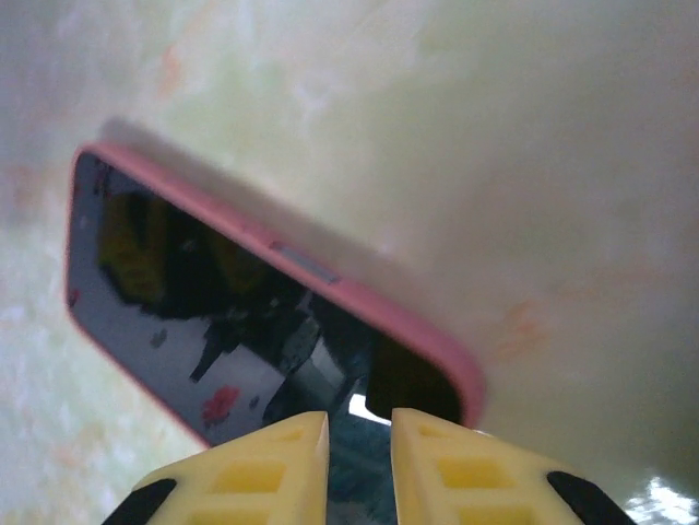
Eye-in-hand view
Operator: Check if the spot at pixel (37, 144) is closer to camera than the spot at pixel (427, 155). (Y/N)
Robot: N
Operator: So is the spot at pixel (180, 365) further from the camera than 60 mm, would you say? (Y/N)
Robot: Y
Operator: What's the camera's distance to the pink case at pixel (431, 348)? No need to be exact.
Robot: 91 mm
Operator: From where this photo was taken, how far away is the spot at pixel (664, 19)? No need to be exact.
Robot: 68 mm
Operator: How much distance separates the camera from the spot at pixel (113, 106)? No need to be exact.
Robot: 146 mm
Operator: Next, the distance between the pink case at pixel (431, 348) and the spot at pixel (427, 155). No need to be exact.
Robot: 41 mm
